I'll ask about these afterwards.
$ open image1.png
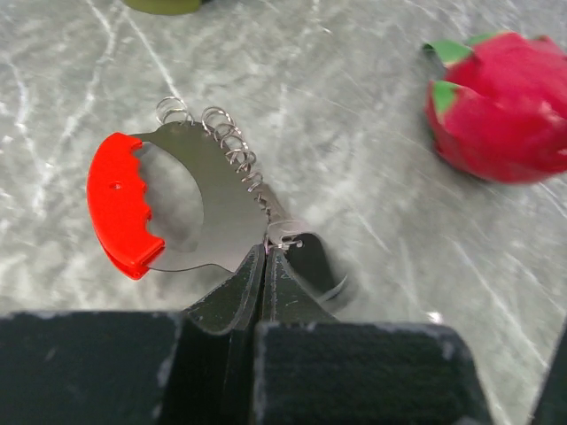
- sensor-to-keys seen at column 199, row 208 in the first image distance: 229 mm.
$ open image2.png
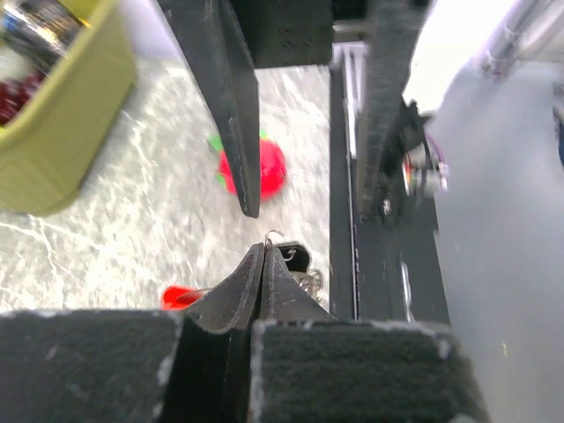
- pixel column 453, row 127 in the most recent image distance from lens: 603 mm.
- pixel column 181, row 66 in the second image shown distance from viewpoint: 666 mm.
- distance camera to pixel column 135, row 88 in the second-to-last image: 264 mm.
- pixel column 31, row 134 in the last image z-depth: 384 mm.
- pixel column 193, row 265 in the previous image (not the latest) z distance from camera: 202 mm.
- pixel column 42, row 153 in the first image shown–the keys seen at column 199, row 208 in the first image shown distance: 114 mm.
